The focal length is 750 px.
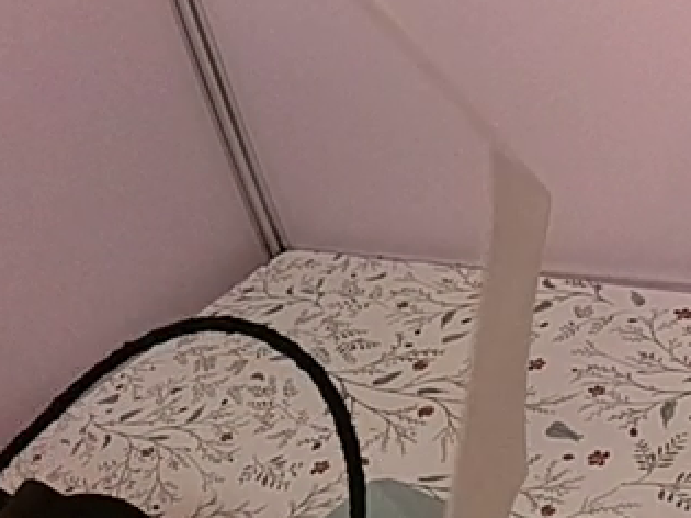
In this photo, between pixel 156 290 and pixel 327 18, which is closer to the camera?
pixel 327 18

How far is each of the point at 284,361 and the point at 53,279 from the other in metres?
0.330

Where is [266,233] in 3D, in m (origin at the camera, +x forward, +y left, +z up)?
(1.128, 0.119, 0.038)

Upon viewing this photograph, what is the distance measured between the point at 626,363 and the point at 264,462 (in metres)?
0.332

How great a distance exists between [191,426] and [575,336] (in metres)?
0.393

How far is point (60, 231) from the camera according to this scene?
90.5 cm

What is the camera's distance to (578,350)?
0.650m

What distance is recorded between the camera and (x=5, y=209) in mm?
852

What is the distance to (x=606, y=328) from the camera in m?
0.664

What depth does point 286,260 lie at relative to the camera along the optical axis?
1.059 meters

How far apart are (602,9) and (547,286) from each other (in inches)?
11.54

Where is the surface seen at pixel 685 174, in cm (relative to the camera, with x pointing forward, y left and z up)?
(63.7, -31.3, 7.8)

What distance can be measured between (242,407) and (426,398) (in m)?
0.201

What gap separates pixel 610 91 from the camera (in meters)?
0.650

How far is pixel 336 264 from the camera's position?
983mm

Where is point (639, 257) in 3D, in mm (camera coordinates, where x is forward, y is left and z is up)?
(719, -297, 0)

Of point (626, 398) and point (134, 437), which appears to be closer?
point (626, 398)

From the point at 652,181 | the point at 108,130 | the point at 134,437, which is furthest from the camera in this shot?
the point at 108,130

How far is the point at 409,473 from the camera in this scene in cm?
58.6

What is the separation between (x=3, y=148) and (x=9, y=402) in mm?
311

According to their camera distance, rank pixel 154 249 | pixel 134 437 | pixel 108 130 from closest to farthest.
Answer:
pixel 134 437 → pixel 108 130 → pixel 154 249

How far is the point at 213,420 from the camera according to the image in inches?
29.48
